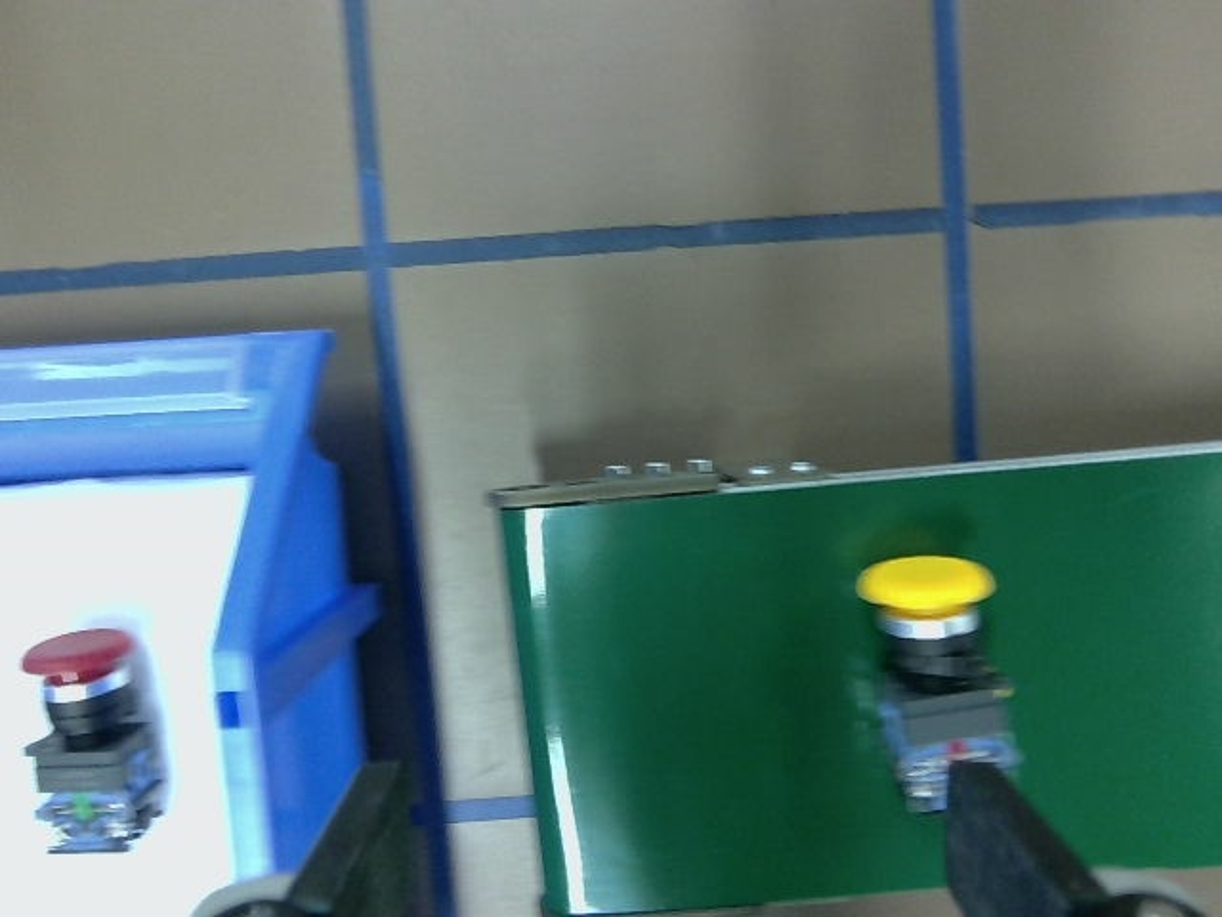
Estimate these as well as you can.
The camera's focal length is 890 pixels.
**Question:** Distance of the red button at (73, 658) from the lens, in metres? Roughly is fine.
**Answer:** 0.32

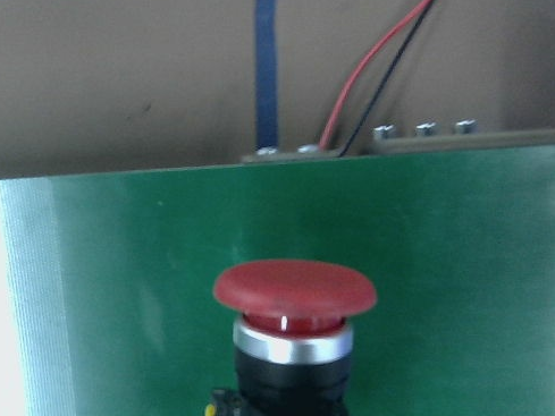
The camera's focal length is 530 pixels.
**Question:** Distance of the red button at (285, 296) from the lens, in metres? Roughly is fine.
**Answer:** 0.14

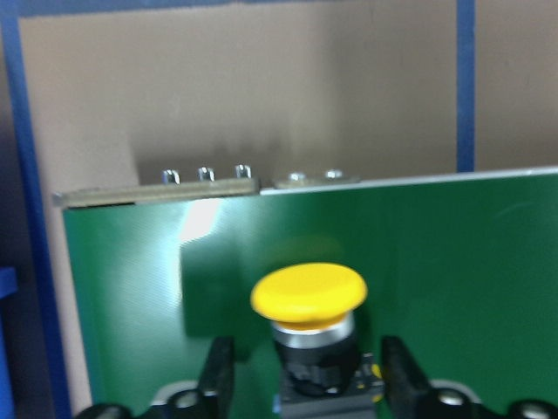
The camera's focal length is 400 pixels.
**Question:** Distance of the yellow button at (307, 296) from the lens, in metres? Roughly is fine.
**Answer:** 0.13

